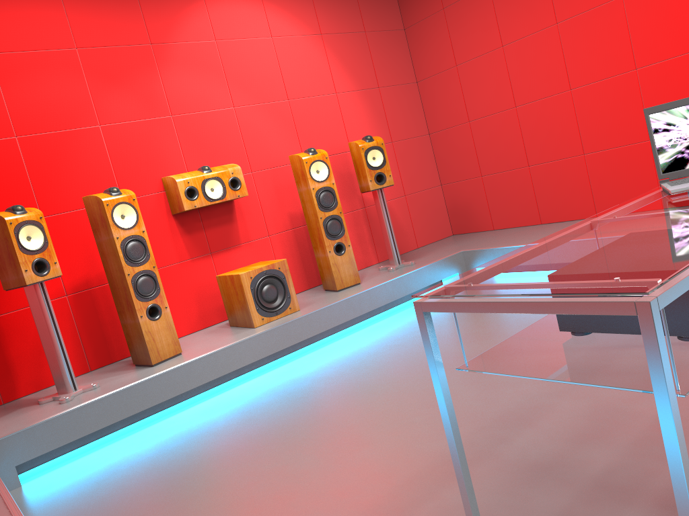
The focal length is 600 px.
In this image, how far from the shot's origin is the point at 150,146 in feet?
13.3

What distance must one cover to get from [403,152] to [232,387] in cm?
289

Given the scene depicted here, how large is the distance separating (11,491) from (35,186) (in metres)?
1.78

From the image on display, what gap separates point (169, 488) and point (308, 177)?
242cm

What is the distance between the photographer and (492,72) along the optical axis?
4999 millimetres

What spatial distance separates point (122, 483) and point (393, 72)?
4212 mm

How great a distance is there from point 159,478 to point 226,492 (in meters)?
0.44

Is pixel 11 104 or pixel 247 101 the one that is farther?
pixel 247 101

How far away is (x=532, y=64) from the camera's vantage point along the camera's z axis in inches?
185

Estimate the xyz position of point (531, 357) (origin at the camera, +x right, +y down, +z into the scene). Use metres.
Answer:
(0.44, 0.23, 1.40)

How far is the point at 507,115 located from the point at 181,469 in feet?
12.6

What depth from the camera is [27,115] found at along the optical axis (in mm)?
3619

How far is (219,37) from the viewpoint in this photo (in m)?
4.43

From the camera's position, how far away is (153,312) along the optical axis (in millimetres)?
3519

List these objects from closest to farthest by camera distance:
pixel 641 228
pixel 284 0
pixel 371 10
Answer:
1. pixel 641 228
2. pixel 284 0
3. pixel 371 10

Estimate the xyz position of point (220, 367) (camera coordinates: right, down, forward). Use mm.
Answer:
(-713, 628, 3428)

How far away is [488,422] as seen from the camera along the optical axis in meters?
2.21

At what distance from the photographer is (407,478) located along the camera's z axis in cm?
196

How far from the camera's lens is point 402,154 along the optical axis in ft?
18.0

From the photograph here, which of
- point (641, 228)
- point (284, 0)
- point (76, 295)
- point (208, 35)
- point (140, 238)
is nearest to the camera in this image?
point (641, 228)

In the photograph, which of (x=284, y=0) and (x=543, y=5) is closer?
(x=543, y=5)

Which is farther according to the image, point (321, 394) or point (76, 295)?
point (76, 295)

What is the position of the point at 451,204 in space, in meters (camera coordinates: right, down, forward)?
(1.03, -0.51, 5.74)
